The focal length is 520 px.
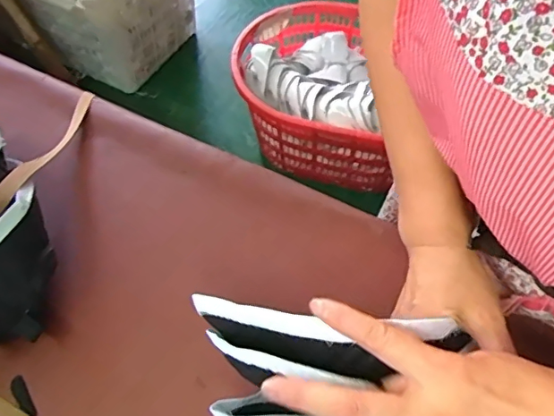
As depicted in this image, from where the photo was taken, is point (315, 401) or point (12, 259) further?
point (12, 259)

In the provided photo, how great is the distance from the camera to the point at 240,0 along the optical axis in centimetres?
179.1

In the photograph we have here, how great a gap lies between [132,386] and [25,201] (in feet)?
0.670

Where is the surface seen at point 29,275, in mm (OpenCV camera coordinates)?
(-229, 62, 475)

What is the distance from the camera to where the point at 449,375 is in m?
0.281

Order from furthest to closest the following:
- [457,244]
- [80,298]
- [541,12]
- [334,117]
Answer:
[334,117] → [80,298] → [457,244] → [541,12]

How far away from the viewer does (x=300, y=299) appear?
20.73 inches

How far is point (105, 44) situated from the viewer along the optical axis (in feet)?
4.930

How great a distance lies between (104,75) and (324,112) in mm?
739

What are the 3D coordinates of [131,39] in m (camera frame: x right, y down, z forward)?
(-0.427, -0.491, 1.527)

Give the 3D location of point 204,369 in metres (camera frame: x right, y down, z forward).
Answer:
(-0.070, 0.155, 0.494)

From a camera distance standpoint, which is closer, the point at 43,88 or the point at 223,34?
the point at 43,88

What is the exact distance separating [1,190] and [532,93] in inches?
17.90

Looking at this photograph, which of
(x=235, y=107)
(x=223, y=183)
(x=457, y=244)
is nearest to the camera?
(x=457, y=244)

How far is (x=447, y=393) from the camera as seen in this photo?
0.276 meters

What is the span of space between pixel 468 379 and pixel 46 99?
616mm

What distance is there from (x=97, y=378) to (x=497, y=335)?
1.174 feet

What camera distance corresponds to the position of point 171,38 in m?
1.639

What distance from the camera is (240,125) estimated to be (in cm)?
156.0

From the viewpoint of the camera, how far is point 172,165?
629mm

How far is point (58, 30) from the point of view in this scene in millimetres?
1517

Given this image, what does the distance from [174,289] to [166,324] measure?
0.129 ft

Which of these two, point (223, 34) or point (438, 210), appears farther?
point (223, 34)
